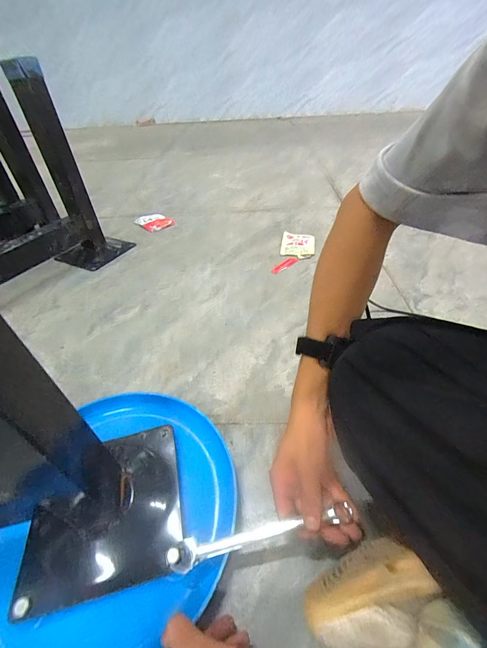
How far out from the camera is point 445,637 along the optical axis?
0.221 metres

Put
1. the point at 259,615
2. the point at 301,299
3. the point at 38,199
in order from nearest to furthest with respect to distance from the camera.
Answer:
the point at 259,615, the point at 301,299, the point at 38,199

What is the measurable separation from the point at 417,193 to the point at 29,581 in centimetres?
51.2

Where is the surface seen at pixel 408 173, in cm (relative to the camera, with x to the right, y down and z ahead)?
(14.2, -12.9, 26.2)

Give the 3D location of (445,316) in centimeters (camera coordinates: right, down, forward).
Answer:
(39.4, -1.4, 59.4)

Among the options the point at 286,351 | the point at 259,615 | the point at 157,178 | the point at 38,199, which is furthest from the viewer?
the point at 157,178

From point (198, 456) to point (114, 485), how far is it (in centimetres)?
10.2

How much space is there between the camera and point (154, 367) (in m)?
0.529

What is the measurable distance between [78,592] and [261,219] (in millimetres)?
930

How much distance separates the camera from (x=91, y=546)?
1.021 ft

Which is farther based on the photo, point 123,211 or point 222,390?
point 123,211

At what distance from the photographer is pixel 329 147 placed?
1588mm

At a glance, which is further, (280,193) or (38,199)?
(280,193)

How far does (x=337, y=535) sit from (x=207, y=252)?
0.687 meters

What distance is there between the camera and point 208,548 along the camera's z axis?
31.0cm

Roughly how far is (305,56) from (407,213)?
250.7 cm

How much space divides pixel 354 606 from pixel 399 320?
23.0 cm

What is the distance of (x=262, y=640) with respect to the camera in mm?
276

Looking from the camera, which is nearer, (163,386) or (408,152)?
(408,152)

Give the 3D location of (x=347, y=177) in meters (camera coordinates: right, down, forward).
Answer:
(0.422, -0.597, 1.240)

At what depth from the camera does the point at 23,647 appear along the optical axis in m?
0.276

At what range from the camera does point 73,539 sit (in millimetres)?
318

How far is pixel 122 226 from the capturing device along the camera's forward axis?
3.229ft
